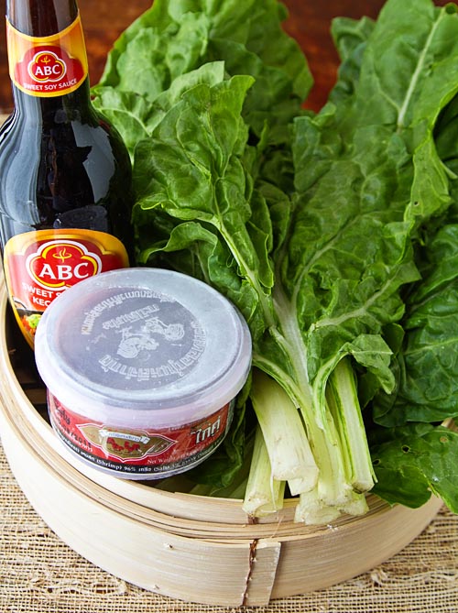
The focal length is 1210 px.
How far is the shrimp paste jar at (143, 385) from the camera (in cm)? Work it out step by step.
Opposite edges: (34, 358), (252, 358)
Physical size ≈ 8.6 cm
Apparent size = 252 - 34 = 218 px
Depth = focal length · physical size / apparent size = 1210 · 8.6 / 218 = 47.7 cm
